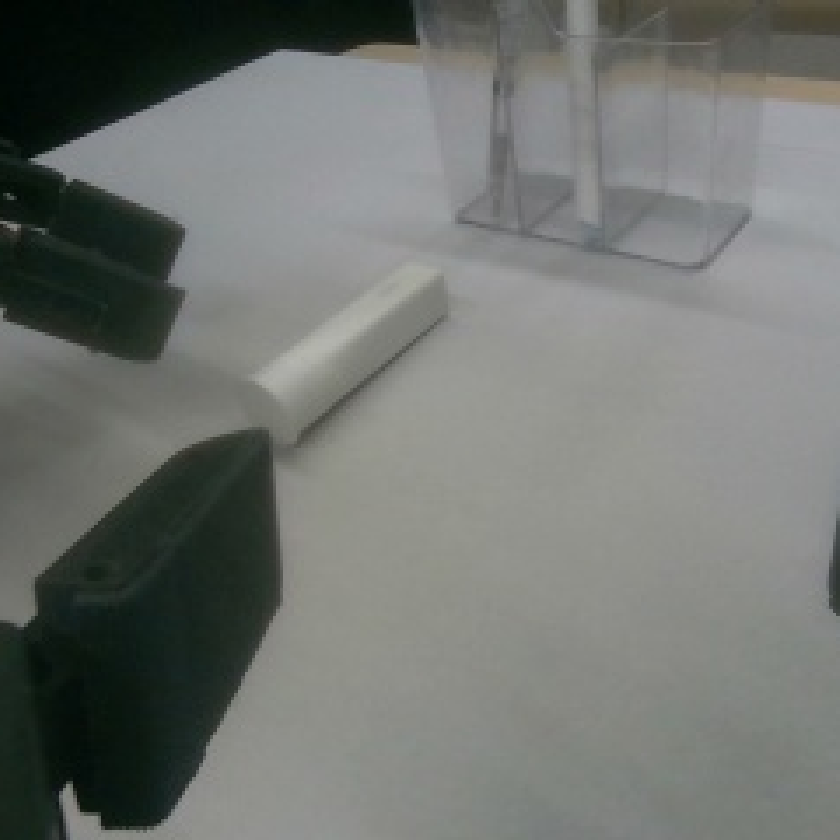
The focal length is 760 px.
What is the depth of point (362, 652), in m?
0.192
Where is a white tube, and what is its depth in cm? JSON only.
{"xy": [302, 383], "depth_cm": 24.8}
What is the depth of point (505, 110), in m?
0.306
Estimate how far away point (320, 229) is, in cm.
37.9
